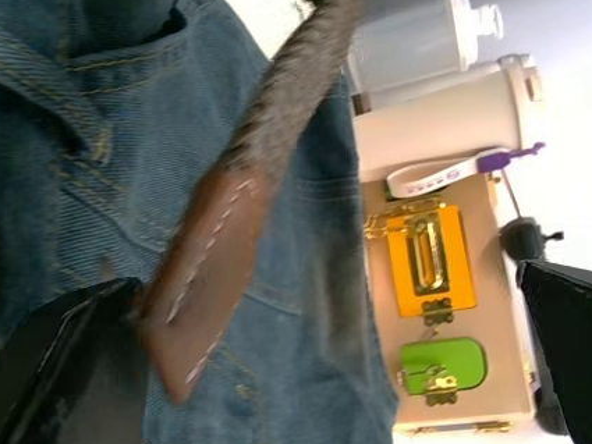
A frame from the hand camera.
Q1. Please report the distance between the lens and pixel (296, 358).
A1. It's roughly 11 inches from the lens.

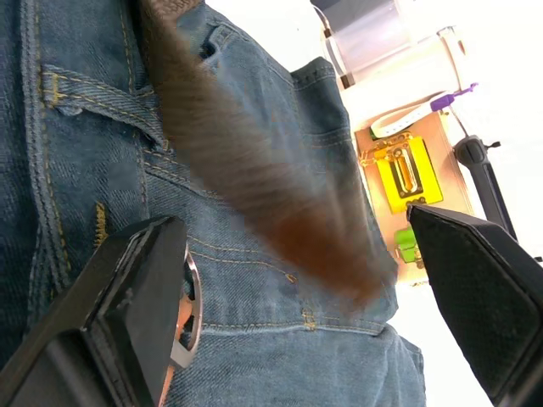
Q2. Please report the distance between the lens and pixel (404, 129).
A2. It's roughly 20 inches from the lens.

